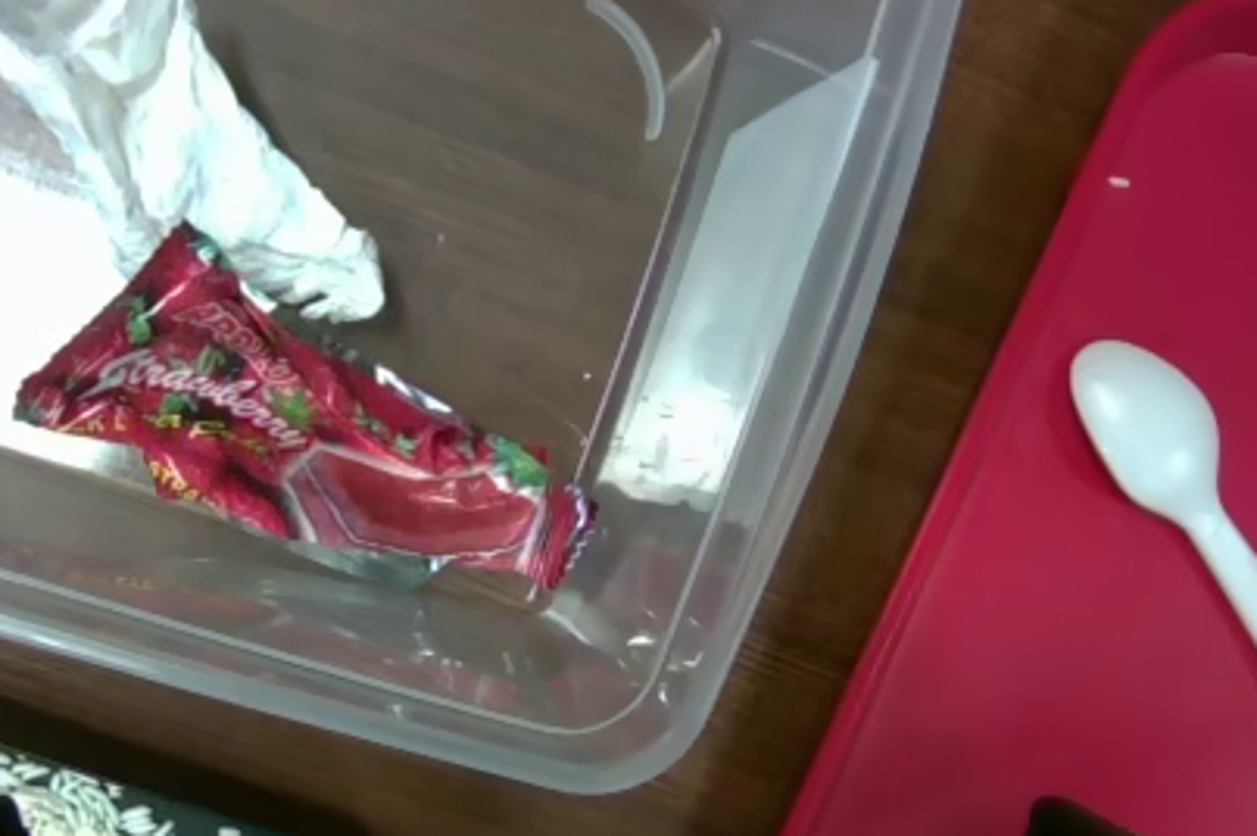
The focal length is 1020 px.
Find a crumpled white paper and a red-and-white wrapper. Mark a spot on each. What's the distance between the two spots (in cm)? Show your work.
Crumpled white paper: at (157, 101), depth ≈ 21.2 cm
Red-and-white wrapper: at (297, 438), depth ≈ 23.5 cm
Offset across the image ≈ 7.4 cm
Depth offset = 23.5 - 21.2 = 2.3 cm
Straight-line distance = √(offset across the image² + depth offset²) = √(7.4² + 2.3²) = 7.7 cm
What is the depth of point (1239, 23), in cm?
26.7
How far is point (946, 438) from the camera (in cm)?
27.0
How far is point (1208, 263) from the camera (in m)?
0.277
